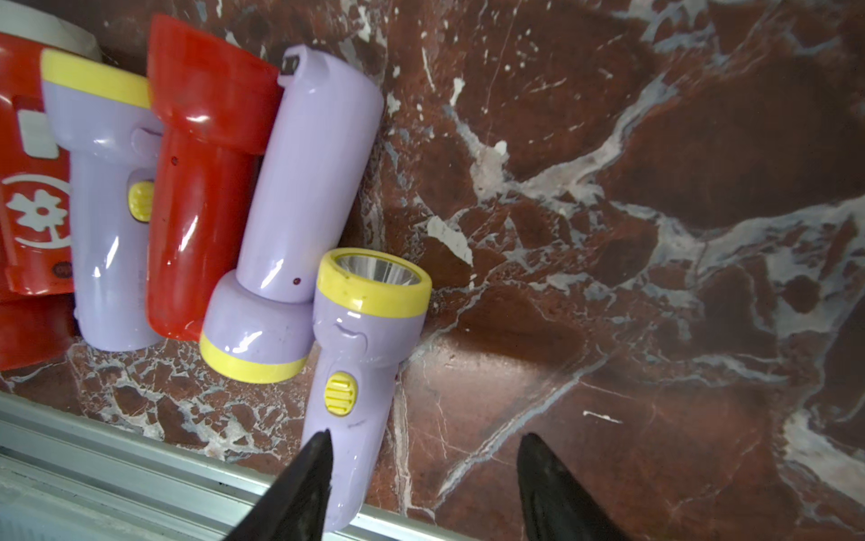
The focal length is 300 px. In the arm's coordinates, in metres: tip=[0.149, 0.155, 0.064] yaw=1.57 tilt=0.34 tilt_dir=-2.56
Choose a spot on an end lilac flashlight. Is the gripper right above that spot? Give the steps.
End lilac flashlight: at (361, 373)
Spot straight below the gripper: (446, 359)
Error right in the image ≈ -0.028 m
Error up in the image ≈ 0.010 m, after correcting for the viewing angle (in raw pixels, the point is below the landing spot)
Image right, in the arm's axes = (cos(yaw), sin(yaw)) = (cos(1.57), sin(1.57)) = (0.001, 1.000)
Image up, in the arm's axes = (-sin(yaw), cos(yaw)) = (-1.000, 0.001)
Move = error right · image right + error up · image up = -0.028 · (0.001, 1.000) + 0.010 · (-1.000, 0.001) = (-0.010, -0.028) m
Target = tip + move = (0.149, 0.155) + (-0.010, -0.028) = (0.139, 0.127) m
Length of the move = √((-0.010)² + (-0.028)²) = 0.030 m
Lined up (within 0.02 m)? 0.030 ≥ 0.02, so no
